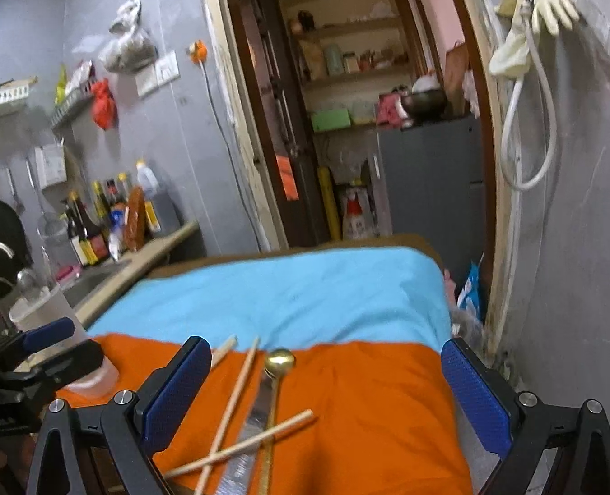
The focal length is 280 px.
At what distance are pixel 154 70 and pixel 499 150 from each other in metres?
1.038

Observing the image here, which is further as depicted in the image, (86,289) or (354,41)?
(354,41)

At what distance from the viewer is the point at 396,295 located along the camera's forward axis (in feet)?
0.897

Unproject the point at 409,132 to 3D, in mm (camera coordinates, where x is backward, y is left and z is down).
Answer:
(-922, -384, -436)

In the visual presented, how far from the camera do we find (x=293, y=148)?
4.759 feet

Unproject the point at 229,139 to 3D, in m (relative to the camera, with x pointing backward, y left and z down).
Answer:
(-0.720, 0.215, -0.302)

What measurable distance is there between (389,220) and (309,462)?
106.9cm

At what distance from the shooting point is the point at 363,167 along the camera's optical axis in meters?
1.614

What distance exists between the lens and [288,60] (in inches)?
50.48

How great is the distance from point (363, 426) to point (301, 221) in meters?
1.407

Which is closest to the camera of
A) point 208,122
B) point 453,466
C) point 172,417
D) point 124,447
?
point 124,447

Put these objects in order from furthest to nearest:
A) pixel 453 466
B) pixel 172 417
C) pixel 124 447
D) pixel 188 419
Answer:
pixel 188 419 > pixel 453 466 > pixel 172 417 > pixel 124 447

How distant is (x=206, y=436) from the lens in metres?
0.176

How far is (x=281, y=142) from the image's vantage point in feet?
4.897

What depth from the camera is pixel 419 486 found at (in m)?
0.110

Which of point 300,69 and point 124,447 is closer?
point 124,447

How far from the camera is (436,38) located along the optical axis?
3.807ft

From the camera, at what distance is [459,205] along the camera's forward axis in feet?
3.316

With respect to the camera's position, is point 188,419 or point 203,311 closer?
point 188,419

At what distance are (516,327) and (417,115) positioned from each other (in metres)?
0.967

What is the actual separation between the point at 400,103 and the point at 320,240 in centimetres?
89.1

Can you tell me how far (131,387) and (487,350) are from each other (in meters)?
1.165

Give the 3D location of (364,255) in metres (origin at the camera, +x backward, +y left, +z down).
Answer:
(-0.342, -0.074, 0.010)
